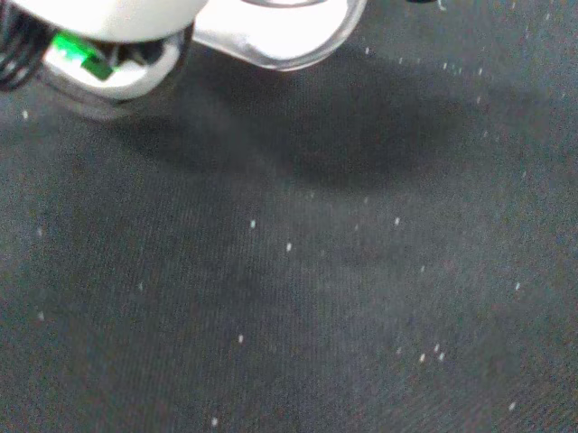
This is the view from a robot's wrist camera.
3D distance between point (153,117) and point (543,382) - 4 inches
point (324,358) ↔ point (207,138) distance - 2 inches
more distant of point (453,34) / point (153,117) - Point (453,34)
